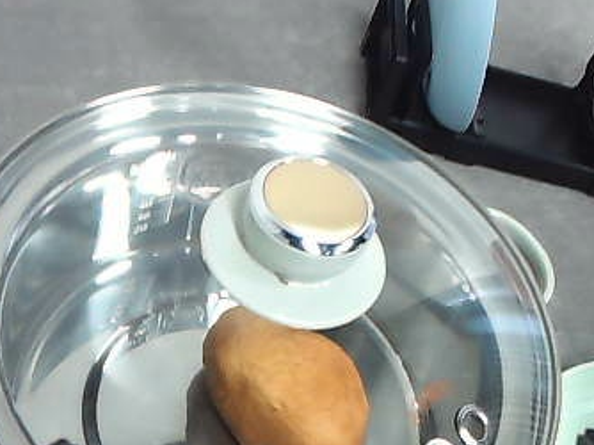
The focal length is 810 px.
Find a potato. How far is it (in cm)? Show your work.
Position in the image: (287, 388)
Edge pixels: (240, 442), (336, 345)
Apparent size = sqrt((336 - 240)^2 + (442 - 345)^2) = 136 px
True size ≈ 6.2 cm
Distance = focal length * true size / apparent size = 810 * 6.2 / 136 = 36.9 cm
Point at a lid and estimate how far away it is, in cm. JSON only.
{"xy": [80, 294], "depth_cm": 37.2}
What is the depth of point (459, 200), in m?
0.39
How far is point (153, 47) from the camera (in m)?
0.62
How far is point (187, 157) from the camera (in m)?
0.38
